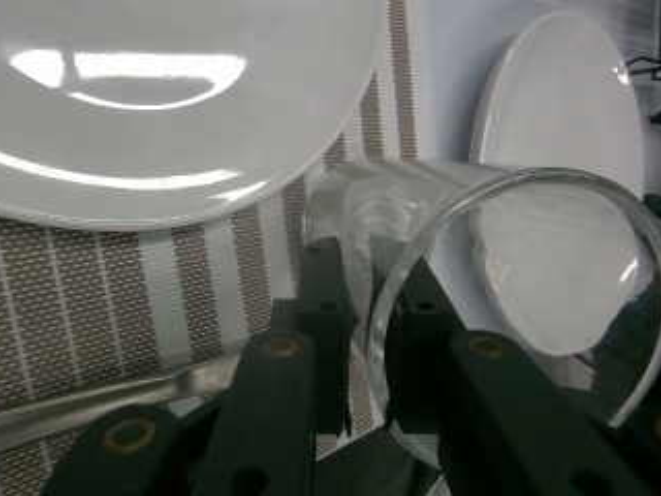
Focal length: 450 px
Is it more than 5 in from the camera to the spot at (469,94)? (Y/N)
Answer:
Y.
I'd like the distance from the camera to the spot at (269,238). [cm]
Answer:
Roughly 17.4 cm.
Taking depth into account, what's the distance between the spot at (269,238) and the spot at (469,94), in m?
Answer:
Roughly 0.146 m.
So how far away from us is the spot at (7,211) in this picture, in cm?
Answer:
Roughly 10.6 cm.
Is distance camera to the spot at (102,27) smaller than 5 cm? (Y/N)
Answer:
N.
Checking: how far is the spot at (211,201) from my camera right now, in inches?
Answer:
Roughly 5.5 in.
